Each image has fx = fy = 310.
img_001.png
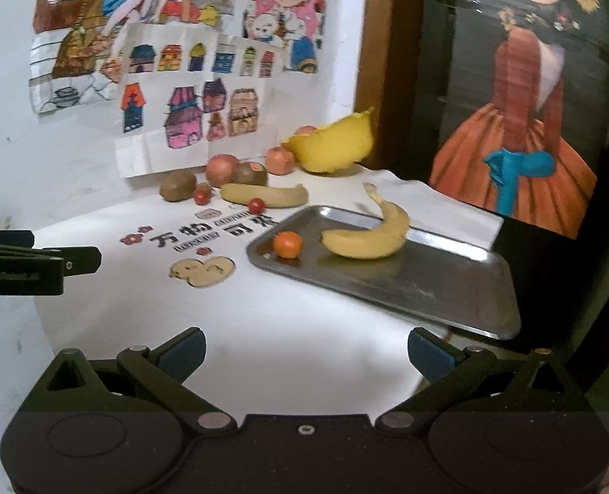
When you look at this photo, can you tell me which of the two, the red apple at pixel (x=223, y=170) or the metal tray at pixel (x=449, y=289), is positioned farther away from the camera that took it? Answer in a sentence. The more distant is the red apple.
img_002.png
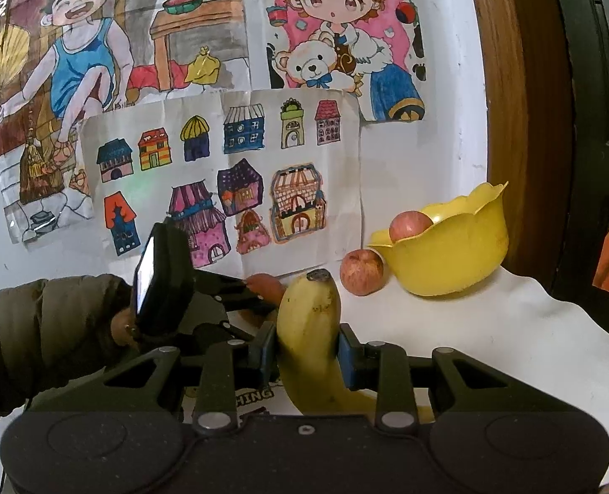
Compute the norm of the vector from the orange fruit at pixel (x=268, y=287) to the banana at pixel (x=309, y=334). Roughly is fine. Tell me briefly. 27 centimeters
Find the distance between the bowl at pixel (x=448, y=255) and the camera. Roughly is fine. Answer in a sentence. I'd say 32 centimeters.
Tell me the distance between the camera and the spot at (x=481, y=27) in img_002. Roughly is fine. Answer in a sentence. That's 35 centimeters.
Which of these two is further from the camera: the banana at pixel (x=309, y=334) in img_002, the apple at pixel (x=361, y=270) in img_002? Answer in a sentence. That would be the apple.
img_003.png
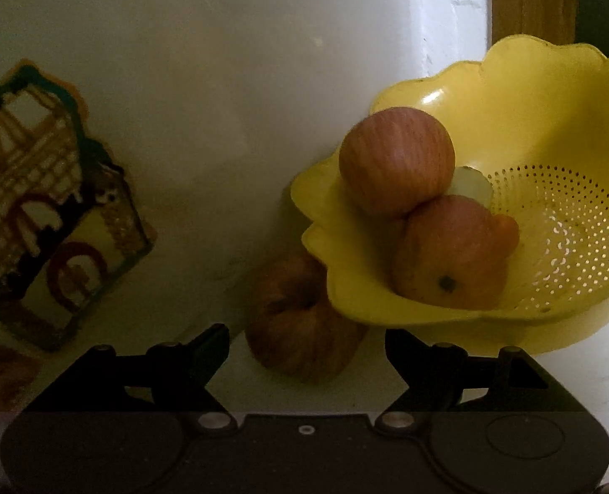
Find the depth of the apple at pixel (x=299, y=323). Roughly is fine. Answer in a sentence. It's about 13 centimeters away.
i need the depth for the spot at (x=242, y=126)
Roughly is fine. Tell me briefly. Looks like 14 centimeters.
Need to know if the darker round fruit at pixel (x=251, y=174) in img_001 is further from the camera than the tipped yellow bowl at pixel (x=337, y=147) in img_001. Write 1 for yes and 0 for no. 0
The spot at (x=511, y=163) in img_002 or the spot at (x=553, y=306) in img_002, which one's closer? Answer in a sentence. That's the spot at (x=553, y=306) in img_002.
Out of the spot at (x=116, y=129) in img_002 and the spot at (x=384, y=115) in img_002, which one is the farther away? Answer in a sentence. The spot at (x=384, y=115) in img_002 is deeper.
